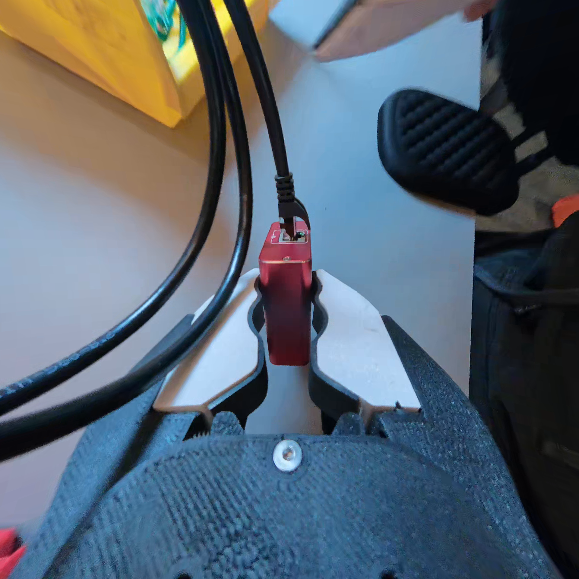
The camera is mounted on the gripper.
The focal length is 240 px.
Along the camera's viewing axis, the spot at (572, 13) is 5.0 in out.
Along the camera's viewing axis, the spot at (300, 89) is 9.9 in out.
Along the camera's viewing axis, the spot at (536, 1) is 5.1 in out.
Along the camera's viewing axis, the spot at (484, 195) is 10.4 in out.
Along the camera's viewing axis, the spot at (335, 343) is 3.2 in out.
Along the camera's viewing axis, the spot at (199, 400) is 2.5 in out.
